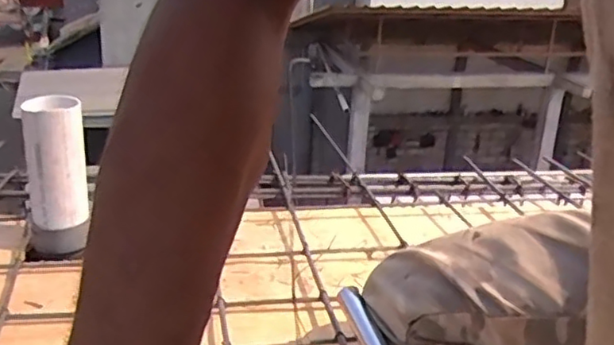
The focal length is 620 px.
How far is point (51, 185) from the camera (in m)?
0.830
